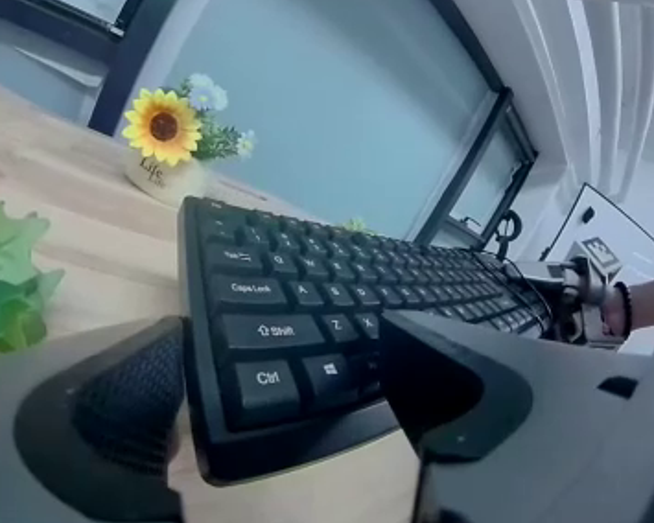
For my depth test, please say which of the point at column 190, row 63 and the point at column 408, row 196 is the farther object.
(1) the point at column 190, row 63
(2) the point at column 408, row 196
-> (2) the point at column 408, row 196
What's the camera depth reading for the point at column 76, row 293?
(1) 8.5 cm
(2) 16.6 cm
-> (2) 16.6 cm
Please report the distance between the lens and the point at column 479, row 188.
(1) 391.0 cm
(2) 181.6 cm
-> (2) 181.6 cm
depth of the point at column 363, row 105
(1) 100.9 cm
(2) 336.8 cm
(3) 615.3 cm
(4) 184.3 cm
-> (1) 100.9 cm
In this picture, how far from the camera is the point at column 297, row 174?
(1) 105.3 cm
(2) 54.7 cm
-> (1) 105.3 cm
